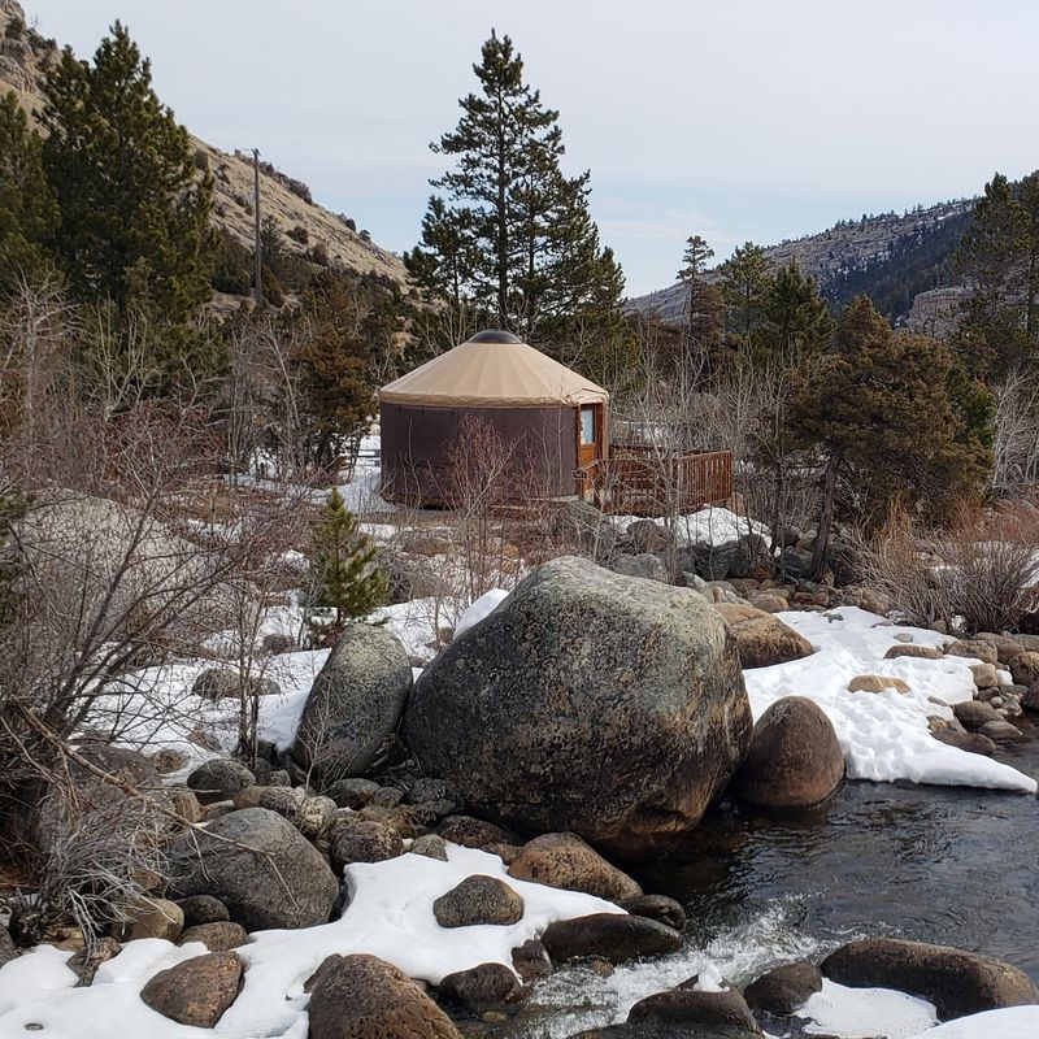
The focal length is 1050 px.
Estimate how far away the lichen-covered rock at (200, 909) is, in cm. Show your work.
Opposite edges: (182, 914), (226, 906)
True size ≈ 26.8 cm
Size in the image = √((226 − 182)² + (914 − 906)²) = 45 px
Distance = focal length × true size / size in the image = 1050 × 26.8 / 45 = 625.3 cm
